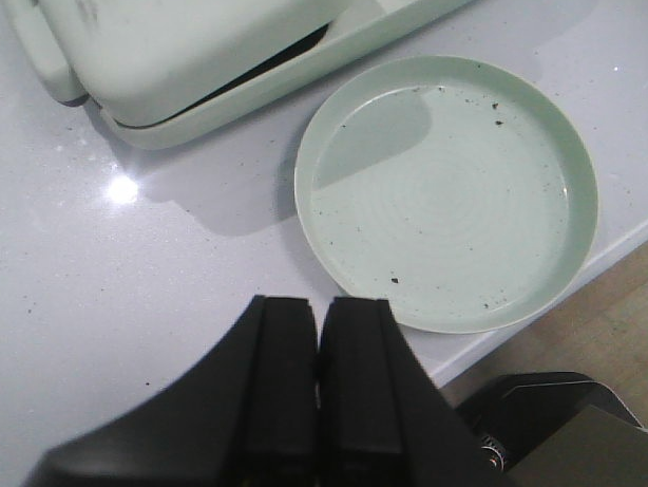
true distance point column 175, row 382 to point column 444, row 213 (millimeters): 267
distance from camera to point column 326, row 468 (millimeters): 78
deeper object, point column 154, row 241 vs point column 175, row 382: point column 154, row 241
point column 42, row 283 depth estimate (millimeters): 317
